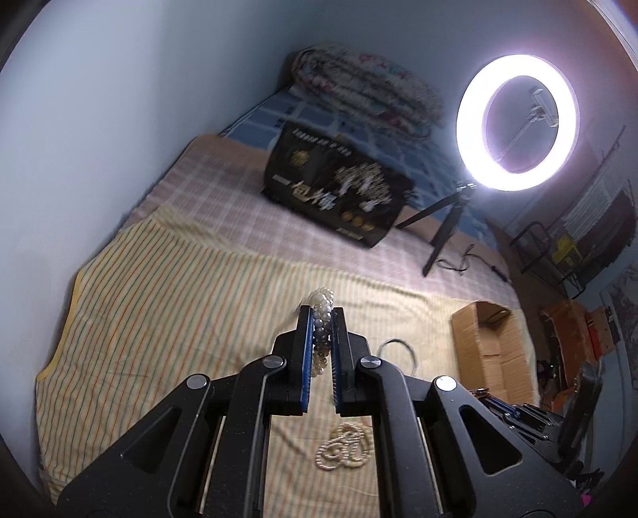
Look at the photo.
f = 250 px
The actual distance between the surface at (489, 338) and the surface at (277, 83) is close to 45.9 inches.
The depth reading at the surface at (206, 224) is 13.7 inches.
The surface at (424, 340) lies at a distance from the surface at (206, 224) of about 15.5 inches.
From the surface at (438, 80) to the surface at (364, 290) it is 60.1 inches.
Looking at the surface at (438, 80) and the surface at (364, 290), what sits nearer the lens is the surface at (364, 290).
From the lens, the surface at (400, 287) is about 16.2 inches away.
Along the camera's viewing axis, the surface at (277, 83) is 34.7 inches out.
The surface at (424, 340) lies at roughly 14.3 inches from the camera.
